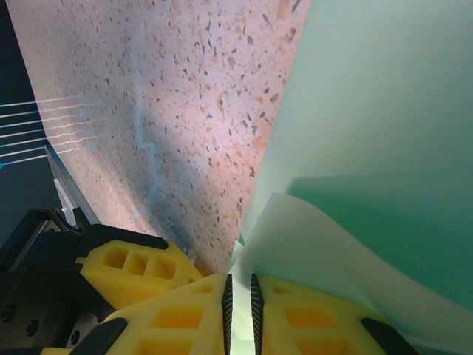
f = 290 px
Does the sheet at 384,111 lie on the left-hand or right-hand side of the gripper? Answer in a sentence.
Compared with the jaws, the sheet at 384,111 is off to the right.
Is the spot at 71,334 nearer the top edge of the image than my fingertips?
No.
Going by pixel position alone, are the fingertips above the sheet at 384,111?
No.
